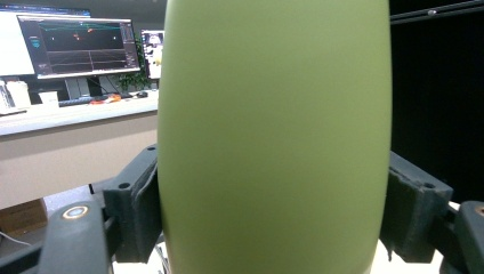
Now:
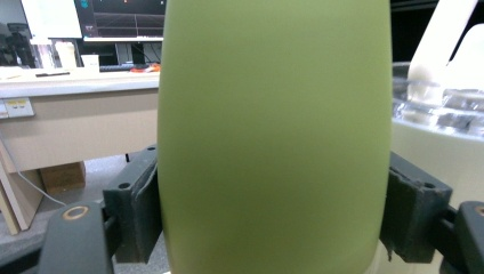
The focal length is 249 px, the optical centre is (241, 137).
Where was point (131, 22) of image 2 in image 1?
[86, 57]
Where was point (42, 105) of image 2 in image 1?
[2, 145]
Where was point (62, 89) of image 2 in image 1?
[21, 127]
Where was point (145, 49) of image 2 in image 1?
[101, 82]
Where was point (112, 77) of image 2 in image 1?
[73, 110]
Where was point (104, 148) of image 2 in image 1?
[69, 181]
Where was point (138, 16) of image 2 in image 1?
[92, 52]
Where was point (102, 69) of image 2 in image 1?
[60, 104]
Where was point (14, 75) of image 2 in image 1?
out of view
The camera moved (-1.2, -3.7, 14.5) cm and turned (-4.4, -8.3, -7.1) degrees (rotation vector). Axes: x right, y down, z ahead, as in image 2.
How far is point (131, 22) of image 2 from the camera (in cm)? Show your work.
Same point in image 1: (86, 57)
Lens distortion: small
Without the rotation = (86, 57) rotated by (4.4, 8.3, 7.1) degrees = (140, 26)
Shift in x = 140 − 131 = 9 px, too small to triangulate
Depth by eye ≈ 146.3 cm
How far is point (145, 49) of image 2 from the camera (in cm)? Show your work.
Same point in image 1: (101, 82)
Lens distortion: small
Without the rotation = (101, 82) rotated by (4.4, 8.3, 7.1) degrees = (151, 52)
Shift in x = 151 − 145 = 6 px, too small to triangulate
Depth by eye ≈ 167.6 cm
